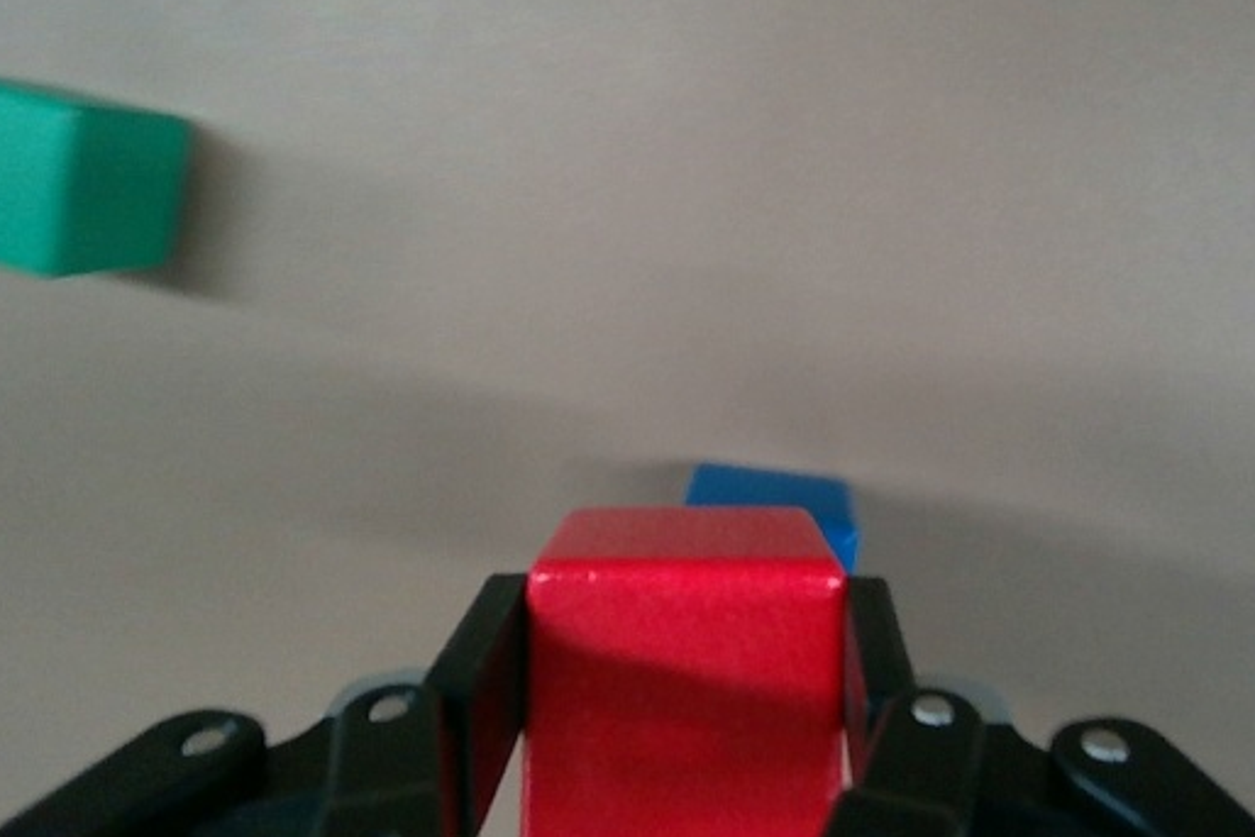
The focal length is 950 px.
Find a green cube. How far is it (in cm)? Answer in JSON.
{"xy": [69, 176], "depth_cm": 26.2}
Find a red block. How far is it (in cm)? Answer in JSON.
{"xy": [682, 674], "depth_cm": 14.4}
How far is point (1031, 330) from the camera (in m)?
0.296
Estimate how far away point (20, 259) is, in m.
0.258
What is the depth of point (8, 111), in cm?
25.3
